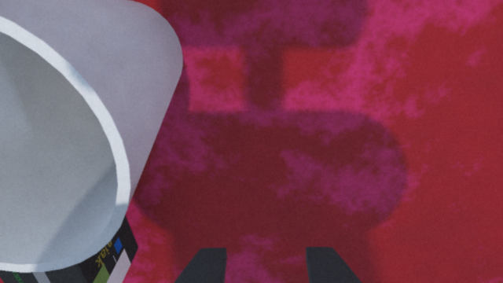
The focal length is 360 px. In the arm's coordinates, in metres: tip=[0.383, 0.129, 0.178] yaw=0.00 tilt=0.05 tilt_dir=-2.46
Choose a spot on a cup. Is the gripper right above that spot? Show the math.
Cup: pixel (64, 130)
Spot straight below the gripper: (270, 117)
Error right in the picture ~ -0.085 m
Error up in the picture ~ 0.012 m, after correcting for the viewing angle (in raw pixels, the point is below the landing spot)
Picture right, in the arm's axes = (cos(yaw), sin(yaw)) = (cos(0.00), sin(0.00)) = (1.000, 0.000)
Picture up, in the arm's axes = (-sin(yaw), cos(yaw)) = (0.000, 1.000)
Move = error right * picture right + error up * picture up = -0.085 * (1.000, 0.000) + 0.012 * (0.000, 1.000) = (-0.085, 0.012) m
Goal = tip + move = (0.383, 0.129) + (-0.085, 0.012) = (0.298, 0.141) m
Length of the move = sqrt((-0.085)**2 + 0.012**2) = 0.086 m
Lined up (within 0.02 m)? 0.086 >= 0.02, so no
